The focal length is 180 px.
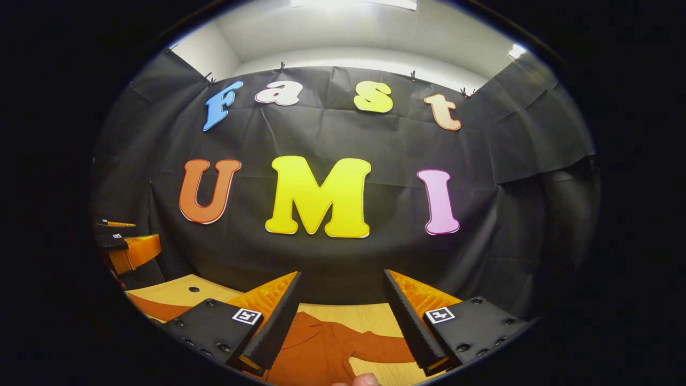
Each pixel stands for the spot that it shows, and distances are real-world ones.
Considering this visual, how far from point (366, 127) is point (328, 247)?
1.866 feet

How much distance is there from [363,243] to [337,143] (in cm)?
44.1

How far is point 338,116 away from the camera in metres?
0.684

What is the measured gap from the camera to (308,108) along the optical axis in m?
0.688

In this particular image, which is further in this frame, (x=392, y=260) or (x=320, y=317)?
(x=392, y=260)

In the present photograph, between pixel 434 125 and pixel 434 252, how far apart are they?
66.8 centimetres

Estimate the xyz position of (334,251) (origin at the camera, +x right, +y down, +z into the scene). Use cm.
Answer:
(-3.4, 21.7, 57.8)

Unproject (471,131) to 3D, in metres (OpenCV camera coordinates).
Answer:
(0.693, -0.403, 0.682)

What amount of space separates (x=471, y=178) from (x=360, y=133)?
1.873ft

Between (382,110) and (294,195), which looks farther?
(382,110)

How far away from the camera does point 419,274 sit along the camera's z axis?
60.5 centimetres

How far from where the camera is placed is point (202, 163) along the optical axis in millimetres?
561

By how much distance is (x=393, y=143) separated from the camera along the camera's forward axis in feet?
2.211

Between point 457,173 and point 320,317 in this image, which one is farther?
point 457,173

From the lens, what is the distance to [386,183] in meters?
0.637

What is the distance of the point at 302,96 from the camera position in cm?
69.9

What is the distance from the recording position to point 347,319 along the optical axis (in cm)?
42.1

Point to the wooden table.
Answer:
(177, 292)

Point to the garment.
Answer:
[322, 348]
